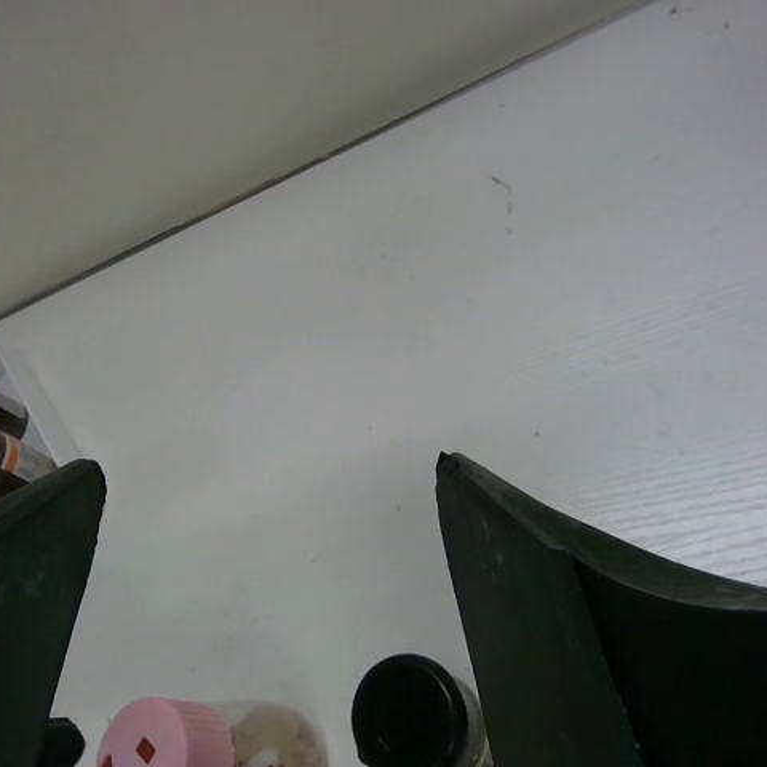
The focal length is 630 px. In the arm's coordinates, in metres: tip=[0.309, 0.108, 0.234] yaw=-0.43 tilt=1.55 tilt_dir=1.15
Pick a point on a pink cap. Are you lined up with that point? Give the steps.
Pink cap: pixel (157, 731)
Spot straight below the gripper: (511, 670)
Offset right in the picture ~ -0.119 m
Offset up in the picture ~ -0.029 m
Picture right, in the arm's axes = (cos(yaw), sin(yaw)) = (cos(-0.43), sin(-0.43)) = (0.909, -0.417)
Picture up, in the arm's axes = (-sin(yaw), cos(yaw)) = (0.417, 0.909)
Move = offset right * picture right + offset up * picture up = -0.119 * (0.909, -0.417) + (-0.029) * (0.417, 0.909) = (-0.120, 0.023) m
New position = tip + move = (0.309, 0.108) + (-0.120, 0.023) = (0.189, 0.131) m
Length of the move = sqrt((-0.120)**2 + 0.023**2) = 0.122 m
Lined up (within 0.02 m)? 0.122 >= 0.02, so no
